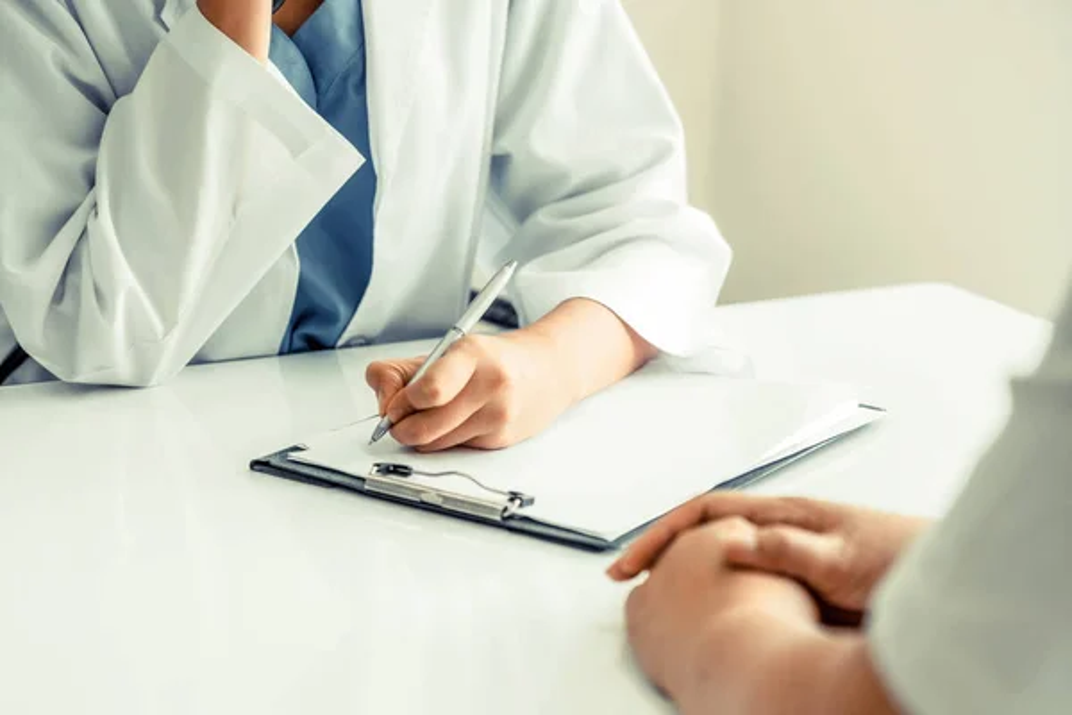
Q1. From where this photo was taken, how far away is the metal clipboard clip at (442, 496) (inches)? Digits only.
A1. 42

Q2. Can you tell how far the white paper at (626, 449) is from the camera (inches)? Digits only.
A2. 45

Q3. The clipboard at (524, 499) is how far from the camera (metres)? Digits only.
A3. 1.04

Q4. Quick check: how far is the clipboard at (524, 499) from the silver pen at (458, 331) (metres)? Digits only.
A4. 0.19

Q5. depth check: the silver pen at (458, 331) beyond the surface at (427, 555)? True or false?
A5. true

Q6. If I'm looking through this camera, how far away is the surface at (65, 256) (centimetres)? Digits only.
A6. 133

